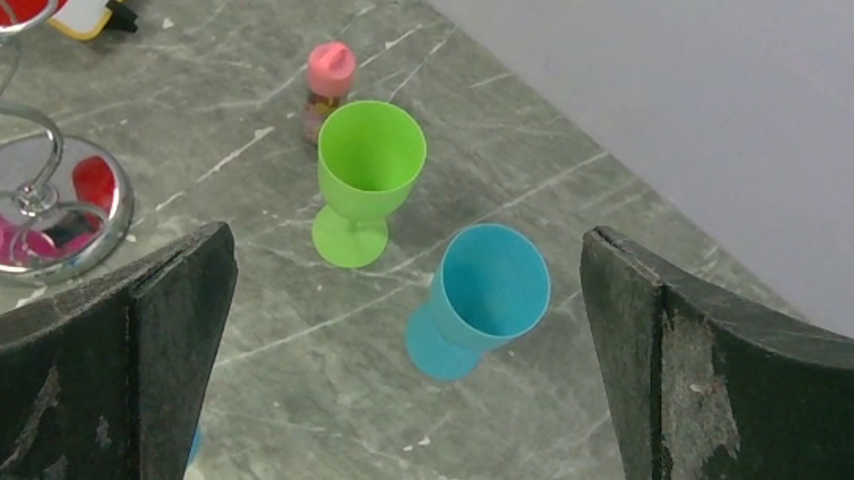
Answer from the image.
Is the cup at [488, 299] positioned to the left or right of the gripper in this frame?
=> right
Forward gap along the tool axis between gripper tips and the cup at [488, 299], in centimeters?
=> 15.7
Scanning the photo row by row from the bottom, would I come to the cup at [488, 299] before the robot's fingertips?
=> yes
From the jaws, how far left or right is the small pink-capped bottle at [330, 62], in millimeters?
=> 88 to the left
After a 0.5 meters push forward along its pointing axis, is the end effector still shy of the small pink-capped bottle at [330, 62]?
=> no
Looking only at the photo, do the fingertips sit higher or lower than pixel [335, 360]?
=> higher
